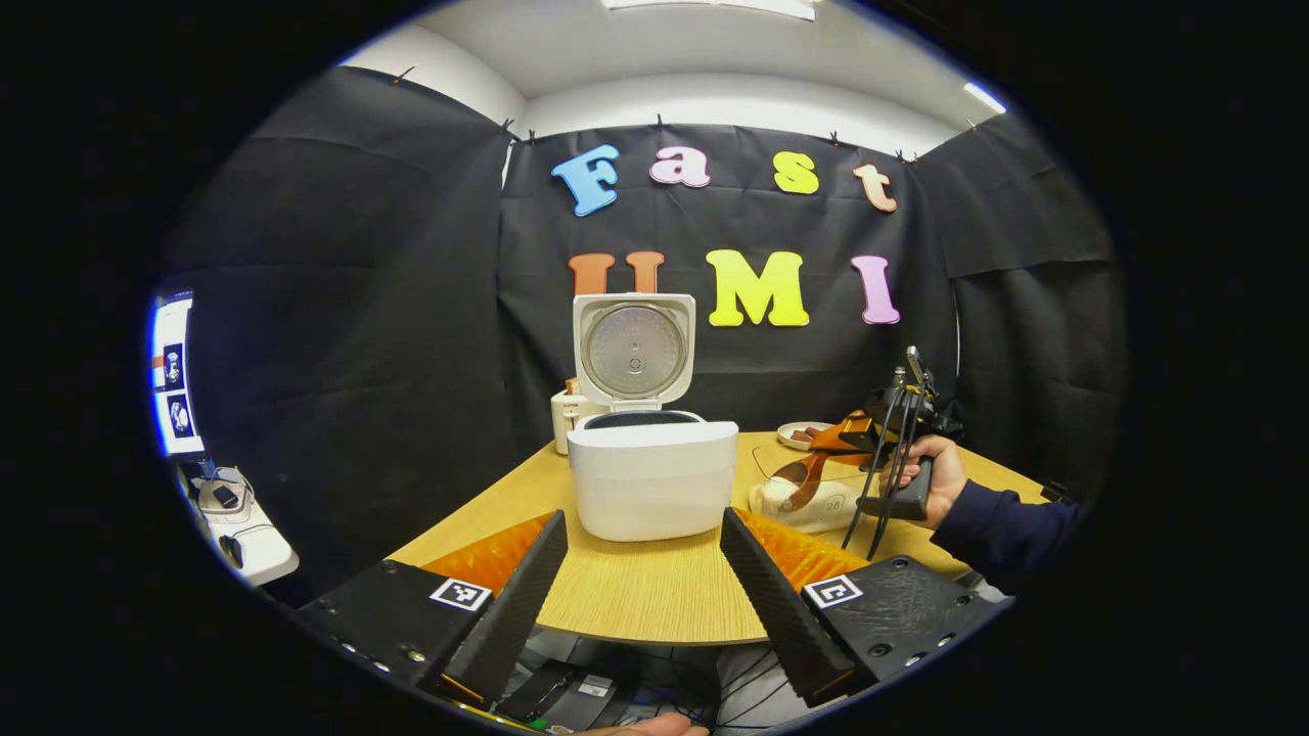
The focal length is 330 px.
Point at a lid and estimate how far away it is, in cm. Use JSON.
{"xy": [634, 328], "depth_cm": 58.0}
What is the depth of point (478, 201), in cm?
84.0
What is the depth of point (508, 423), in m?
1.032
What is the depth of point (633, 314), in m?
0.571
